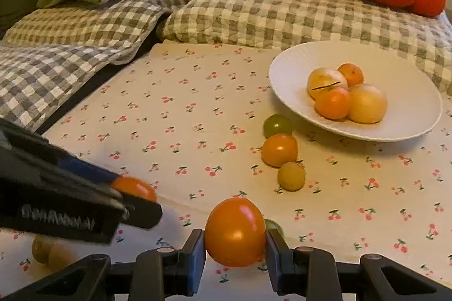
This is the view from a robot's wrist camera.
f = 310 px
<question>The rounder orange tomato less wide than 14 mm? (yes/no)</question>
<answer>no</answer>
